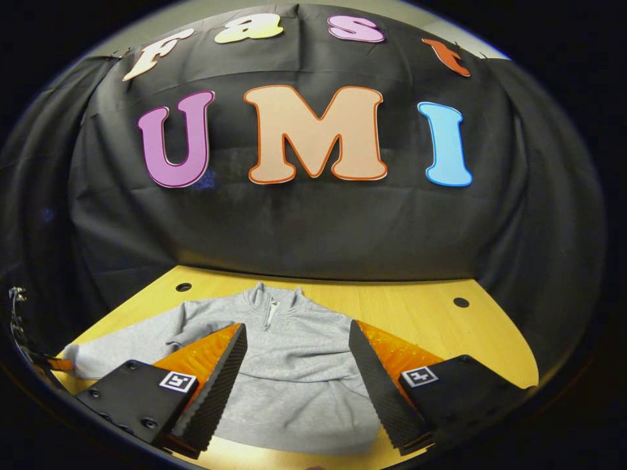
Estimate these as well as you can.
Prompt: Please report the distance between the lens and the yellow table at <418, 319>. Round it. Write numbers in words.
Response: forty-five centimetres

Prompt: Please report the distance between the lens and the spot at pixel <435, 209>. Round it. Write numbers in words.
Response: fifty-six centimetres

Prompt: Please report the distance between the lens and the spot at pixel <299, 151>. Round it. Write numbers in words.
Response: fifty-one centimetres

Prompt: Please report the distance between the lens and the spot at pixel <364, 359>. Round it. Write numbers in words.
Response: eleven centimetres

